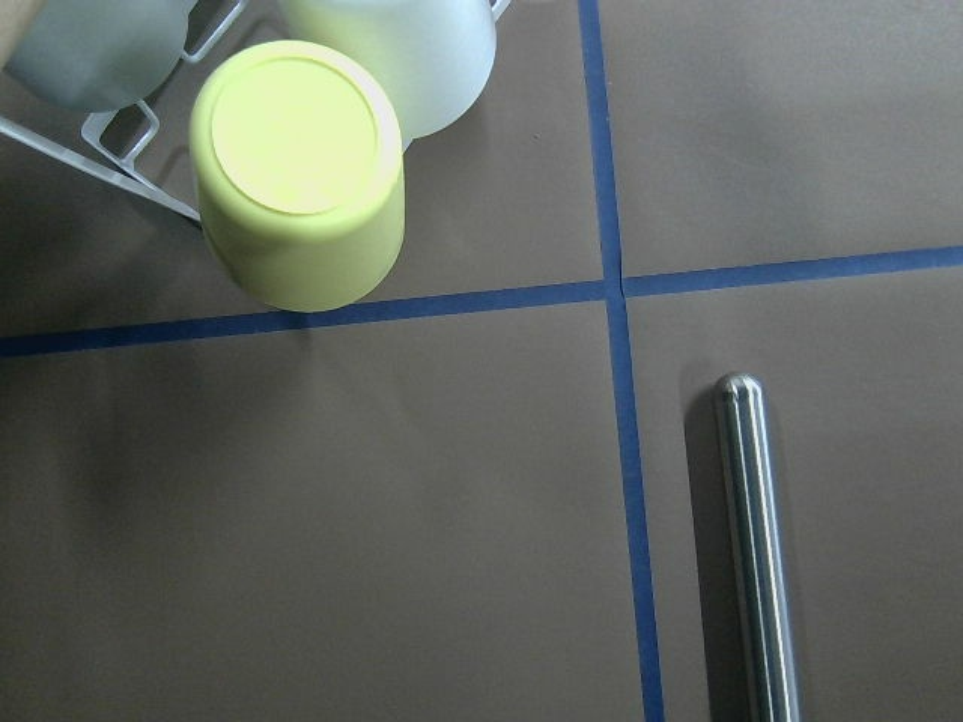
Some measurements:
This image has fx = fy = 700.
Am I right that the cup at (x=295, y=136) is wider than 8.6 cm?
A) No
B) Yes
A) No
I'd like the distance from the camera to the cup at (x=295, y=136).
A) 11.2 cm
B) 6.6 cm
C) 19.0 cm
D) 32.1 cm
C) 19.0 cm
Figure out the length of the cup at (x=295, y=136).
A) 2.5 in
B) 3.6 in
B) 3.6 in
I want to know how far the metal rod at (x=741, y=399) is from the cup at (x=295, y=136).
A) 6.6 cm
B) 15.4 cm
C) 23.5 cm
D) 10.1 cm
C) 23.5 cm
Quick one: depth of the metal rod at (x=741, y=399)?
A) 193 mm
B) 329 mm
B) 329 mm
